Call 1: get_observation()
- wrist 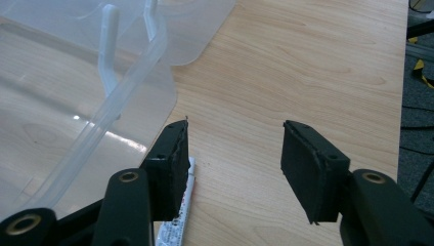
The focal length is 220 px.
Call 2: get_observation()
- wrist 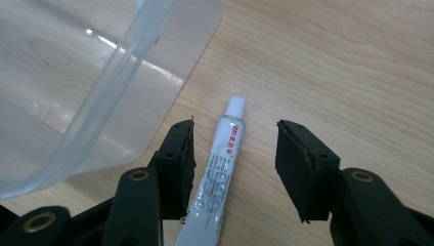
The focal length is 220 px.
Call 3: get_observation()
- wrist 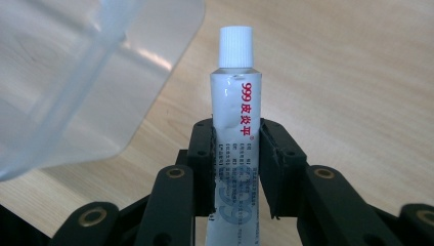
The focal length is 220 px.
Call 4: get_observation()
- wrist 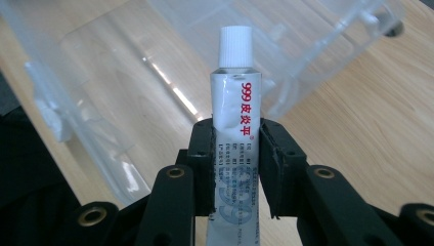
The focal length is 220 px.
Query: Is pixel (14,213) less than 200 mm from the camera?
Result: no
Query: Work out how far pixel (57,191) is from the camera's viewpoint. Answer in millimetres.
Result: About 274 mm.
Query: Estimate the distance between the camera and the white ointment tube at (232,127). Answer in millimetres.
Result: 93 mm.
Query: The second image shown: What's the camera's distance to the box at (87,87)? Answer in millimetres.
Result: 193 mm.
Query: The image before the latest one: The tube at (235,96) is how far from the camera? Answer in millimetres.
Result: 89 mm, roughly.
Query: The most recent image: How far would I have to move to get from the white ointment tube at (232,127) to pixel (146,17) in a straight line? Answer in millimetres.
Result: About 335 mm apart.
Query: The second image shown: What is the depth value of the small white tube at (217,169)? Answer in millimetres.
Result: Depth: 167 mm.
